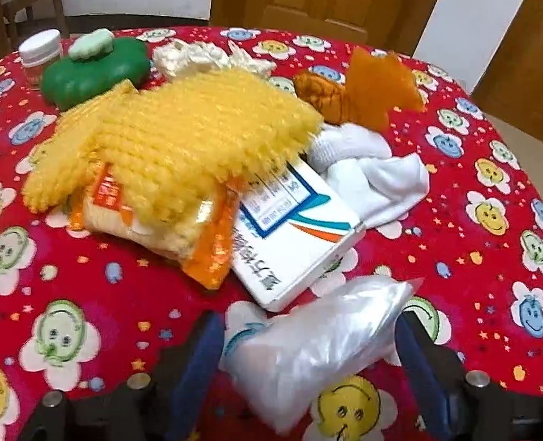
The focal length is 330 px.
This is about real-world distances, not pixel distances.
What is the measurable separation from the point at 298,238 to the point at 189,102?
7.2cm

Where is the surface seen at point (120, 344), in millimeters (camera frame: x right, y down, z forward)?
(-62, 48, 114)

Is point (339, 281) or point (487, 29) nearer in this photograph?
point (339, 281)

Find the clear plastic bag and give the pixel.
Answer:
(317, 348)

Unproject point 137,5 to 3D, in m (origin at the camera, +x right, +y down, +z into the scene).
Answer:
(-0.754, -1.141, 1.353)

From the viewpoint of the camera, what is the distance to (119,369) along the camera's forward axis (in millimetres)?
108

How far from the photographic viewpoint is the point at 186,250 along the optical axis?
0.112 metres

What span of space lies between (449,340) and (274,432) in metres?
0.091

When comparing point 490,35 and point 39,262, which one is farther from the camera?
point 490,35

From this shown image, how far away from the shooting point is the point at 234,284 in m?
0.135

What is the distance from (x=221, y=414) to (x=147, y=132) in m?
0.107

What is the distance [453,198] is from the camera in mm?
188

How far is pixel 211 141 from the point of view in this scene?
0.361ft

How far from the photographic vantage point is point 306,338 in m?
0.098

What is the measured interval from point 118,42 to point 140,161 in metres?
0.187

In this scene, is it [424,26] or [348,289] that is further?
[424,26]

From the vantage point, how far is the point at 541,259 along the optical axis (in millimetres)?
164

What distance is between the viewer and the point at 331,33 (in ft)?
4.802
